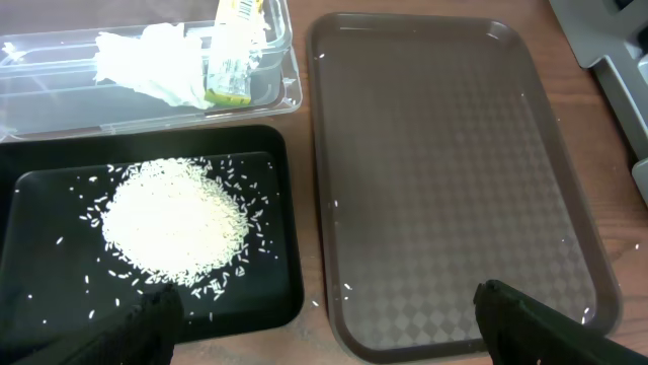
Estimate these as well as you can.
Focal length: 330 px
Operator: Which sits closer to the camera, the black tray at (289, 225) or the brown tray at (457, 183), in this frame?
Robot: the black tray
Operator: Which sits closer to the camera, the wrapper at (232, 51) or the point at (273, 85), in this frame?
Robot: the wrapper at (232, 51)
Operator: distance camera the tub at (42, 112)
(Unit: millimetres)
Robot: about 343 millimetres
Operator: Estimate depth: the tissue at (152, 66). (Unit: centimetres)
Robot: about 34.8 centimetres
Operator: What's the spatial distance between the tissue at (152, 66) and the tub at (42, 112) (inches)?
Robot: about 4.9 inches
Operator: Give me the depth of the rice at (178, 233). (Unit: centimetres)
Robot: about 31.5 centimetres
